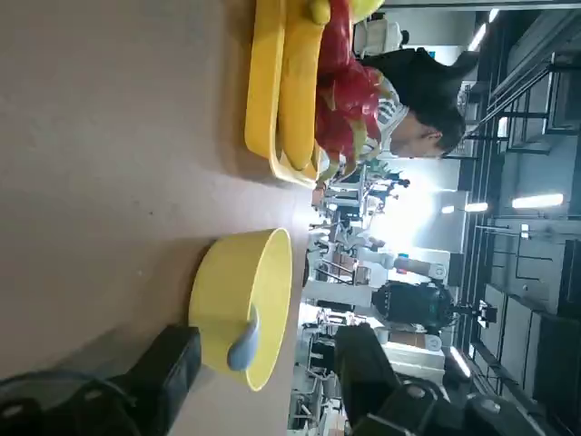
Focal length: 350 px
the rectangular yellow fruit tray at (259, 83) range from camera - 0.284m
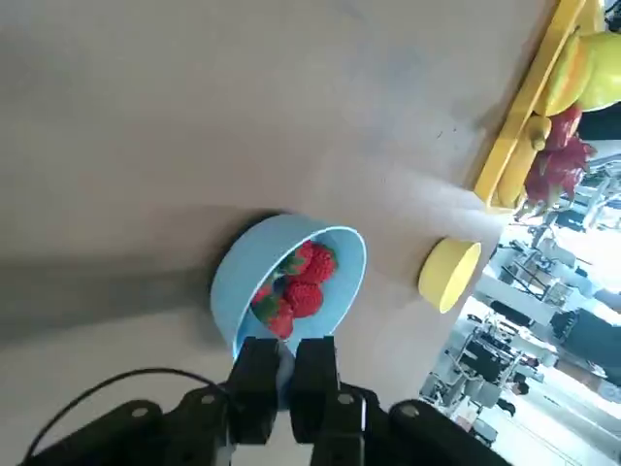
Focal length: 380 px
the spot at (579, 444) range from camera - 5.646m
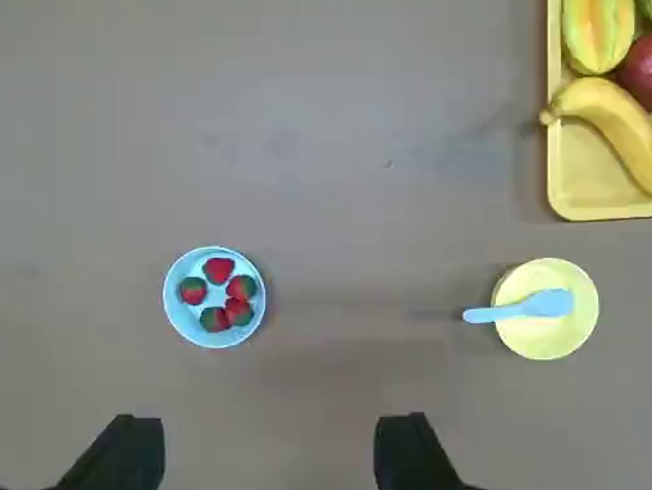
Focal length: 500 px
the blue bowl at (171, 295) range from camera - 0.572m
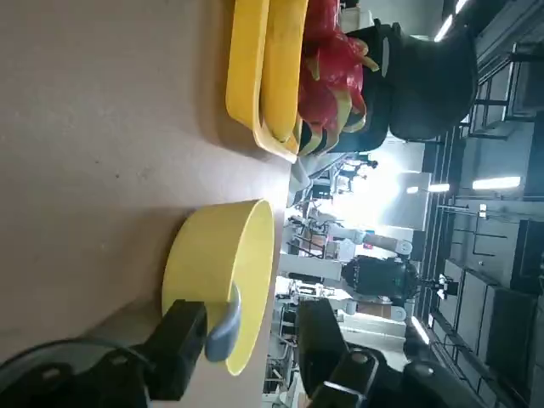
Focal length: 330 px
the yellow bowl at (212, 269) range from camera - 0.178m
